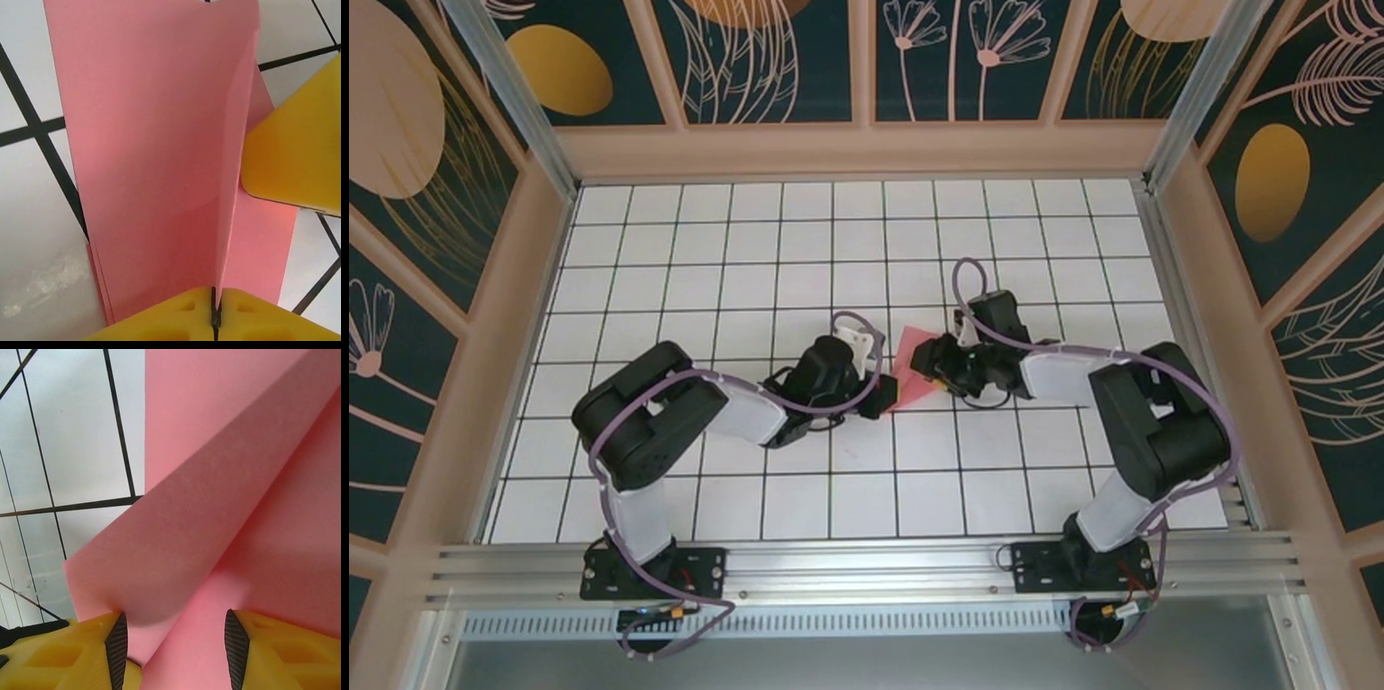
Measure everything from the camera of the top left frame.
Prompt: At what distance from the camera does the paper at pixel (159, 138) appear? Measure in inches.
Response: 5.1

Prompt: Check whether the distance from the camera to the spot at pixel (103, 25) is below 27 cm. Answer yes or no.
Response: yes

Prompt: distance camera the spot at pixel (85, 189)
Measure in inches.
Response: 4.4

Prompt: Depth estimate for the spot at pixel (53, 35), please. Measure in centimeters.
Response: 12.3

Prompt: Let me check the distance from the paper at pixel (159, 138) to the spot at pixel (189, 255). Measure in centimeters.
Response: 4.3

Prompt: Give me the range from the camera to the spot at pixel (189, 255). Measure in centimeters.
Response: 11.9

